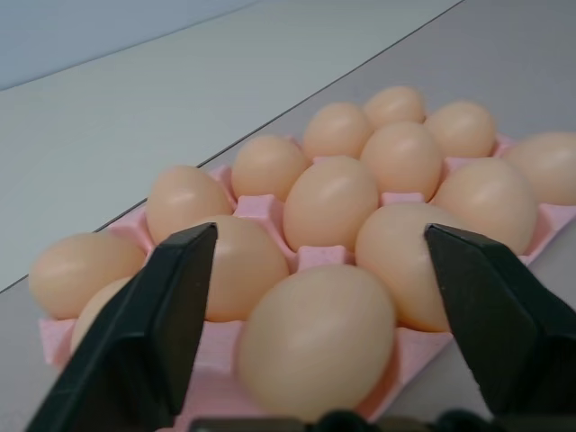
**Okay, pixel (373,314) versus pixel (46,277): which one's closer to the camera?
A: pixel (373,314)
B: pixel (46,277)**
A

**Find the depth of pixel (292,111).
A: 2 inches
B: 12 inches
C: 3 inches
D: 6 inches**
B

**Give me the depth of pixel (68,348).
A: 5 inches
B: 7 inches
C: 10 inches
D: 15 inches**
A

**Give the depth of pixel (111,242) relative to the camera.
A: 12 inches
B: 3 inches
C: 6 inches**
C

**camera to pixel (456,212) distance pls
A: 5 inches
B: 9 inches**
A

